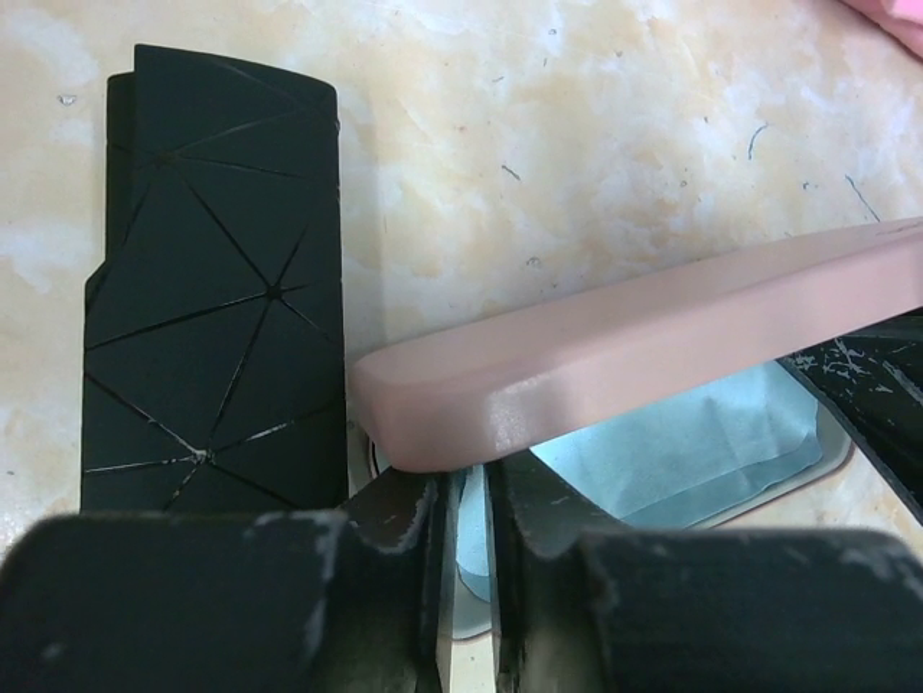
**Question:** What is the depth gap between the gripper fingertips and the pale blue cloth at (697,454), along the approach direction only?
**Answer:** 0.5 inches

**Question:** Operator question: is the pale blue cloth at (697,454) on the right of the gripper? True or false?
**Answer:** True

